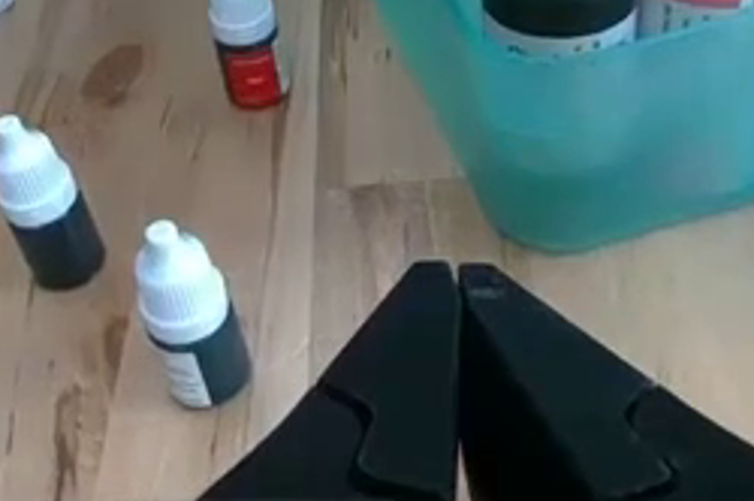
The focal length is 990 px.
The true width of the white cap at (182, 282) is 1.8 cm.
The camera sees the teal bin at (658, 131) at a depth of 20.9 cm.
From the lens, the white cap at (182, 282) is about 19.6 cm away.
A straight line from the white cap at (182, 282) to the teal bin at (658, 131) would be 10.4 cm long.
